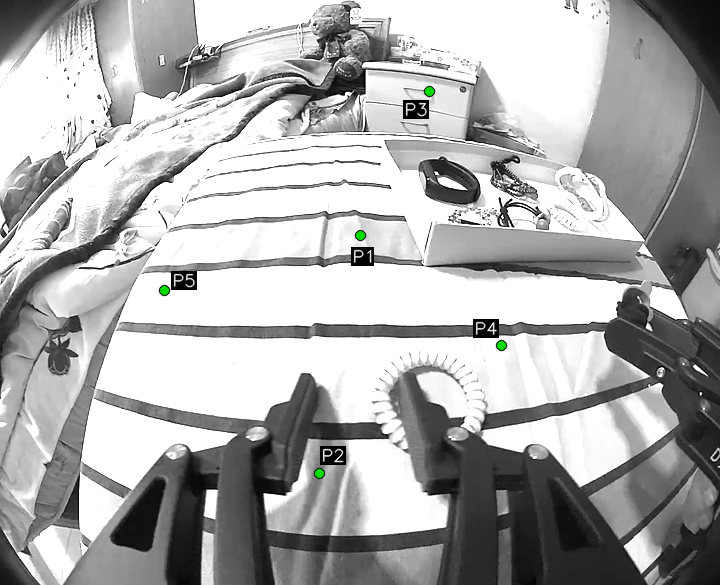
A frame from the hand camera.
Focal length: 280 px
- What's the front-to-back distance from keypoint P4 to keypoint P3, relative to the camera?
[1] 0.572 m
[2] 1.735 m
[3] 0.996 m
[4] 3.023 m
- 1
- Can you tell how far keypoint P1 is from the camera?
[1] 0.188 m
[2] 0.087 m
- 1
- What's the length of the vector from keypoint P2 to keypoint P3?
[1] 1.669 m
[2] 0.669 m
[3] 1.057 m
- 3
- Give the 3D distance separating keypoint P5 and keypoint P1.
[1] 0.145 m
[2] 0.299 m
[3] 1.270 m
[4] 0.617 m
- 1
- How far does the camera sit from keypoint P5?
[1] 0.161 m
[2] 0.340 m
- 1
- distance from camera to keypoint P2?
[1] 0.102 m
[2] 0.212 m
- 1
